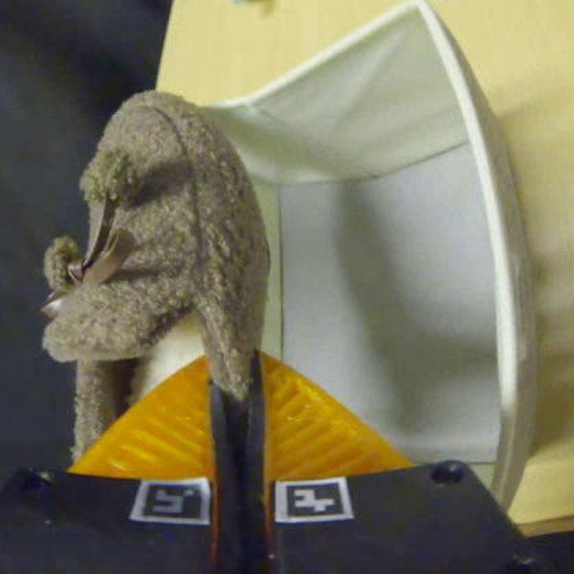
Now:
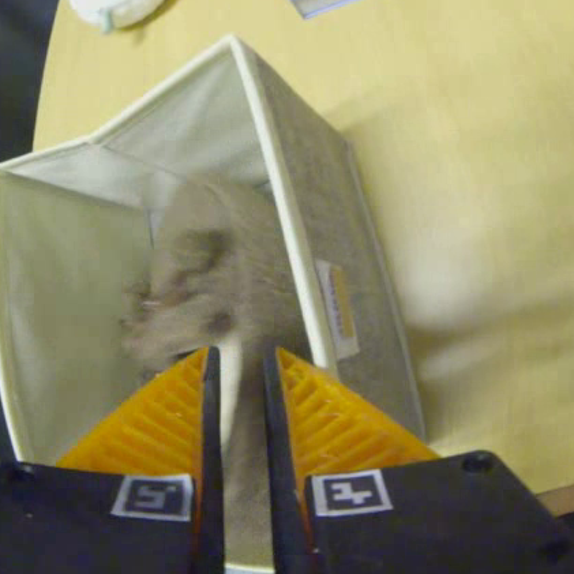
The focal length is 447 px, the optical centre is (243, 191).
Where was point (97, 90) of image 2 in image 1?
[224, 59]
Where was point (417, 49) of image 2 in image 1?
[564, 39]
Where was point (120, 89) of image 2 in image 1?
[249, 60]
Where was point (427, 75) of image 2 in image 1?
out of view
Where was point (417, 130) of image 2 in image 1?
[564, 124]
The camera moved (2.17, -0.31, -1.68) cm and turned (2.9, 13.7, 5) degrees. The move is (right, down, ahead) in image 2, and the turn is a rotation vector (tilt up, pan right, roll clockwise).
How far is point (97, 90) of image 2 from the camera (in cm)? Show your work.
In image 1: (224, 59)
Lens distortion: too large to triangulate
Depth ≈ 53.6 cm
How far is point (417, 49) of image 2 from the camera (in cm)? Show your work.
In image 1: (564, 39)
Lens distortion: too large to triangulate
Depth ≈ 33.5 cm
